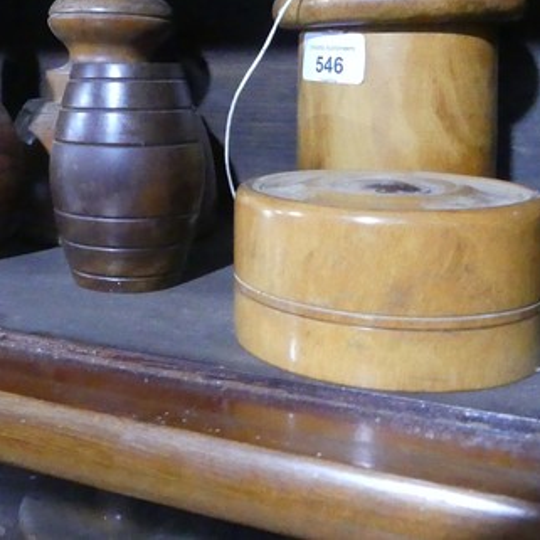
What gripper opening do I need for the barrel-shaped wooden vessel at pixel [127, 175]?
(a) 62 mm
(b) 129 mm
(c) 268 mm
a

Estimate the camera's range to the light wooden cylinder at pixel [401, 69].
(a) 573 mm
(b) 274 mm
a

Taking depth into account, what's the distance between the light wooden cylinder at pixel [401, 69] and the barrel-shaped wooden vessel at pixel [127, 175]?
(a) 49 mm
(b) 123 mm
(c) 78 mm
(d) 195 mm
b

